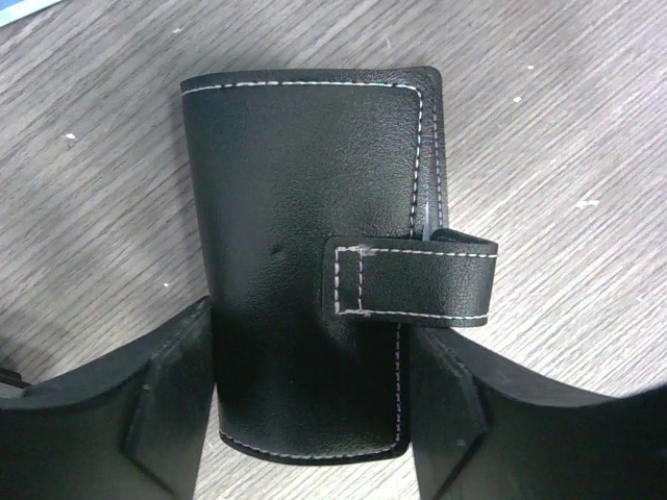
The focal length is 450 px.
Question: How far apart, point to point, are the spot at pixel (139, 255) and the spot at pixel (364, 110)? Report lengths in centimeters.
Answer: The distance is about 8 cm.

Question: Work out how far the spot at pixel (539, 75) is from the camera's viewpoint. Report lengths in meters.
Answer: Roughly 0.16 m from the viewpoint.

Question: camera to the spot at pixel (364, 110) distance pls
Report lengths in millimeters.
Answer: I'd estimate 109 mm.

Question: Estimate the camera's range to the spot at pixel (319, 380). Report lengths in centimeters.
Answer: Somewhere near 12 cm.

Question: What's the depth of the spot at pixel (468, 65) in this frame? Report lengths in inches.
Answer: 6 in or so.

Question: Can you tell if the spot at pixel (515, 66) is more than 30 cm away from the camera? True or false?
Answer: False.

